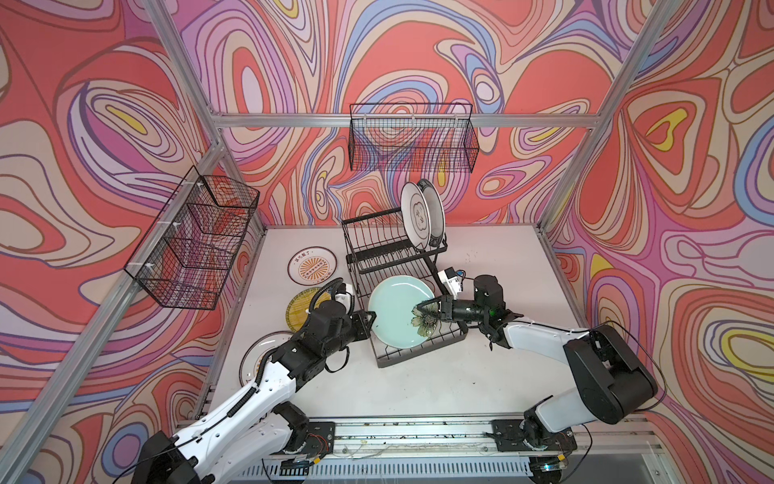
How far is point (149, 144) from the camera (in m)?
0.692
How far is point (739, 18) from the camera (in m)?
0.561
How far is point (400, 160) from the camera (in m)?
1.051
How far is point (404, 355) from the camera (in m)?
0.868
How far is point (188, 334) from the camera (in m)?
0.828
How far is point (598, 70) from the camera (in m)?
0.826
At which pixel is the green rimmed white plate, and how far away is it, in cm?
(426, 185), 86.0 cm
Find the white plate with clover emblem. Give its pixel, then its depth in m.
(416, 212), 0.875 m
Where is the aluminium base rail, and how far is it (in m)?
(437, 450), 0.744 m
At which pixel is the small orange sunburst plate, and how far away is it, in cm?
(310, 265), 109.6 cm
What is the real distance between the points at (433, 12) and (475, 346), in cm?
92.1
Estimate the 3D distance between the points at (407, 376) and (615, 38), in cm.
106.5
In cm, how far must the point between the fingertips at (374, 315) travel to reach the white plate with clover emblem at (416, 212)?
32.1
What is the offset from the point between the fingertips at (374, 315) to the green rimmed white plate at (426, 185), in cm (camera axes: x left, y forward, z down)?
-14.8, 7.2, -36.2
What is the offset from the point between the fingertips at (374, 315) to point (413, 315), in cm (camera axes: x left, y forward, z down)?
-10.6, 2.4, 0.6
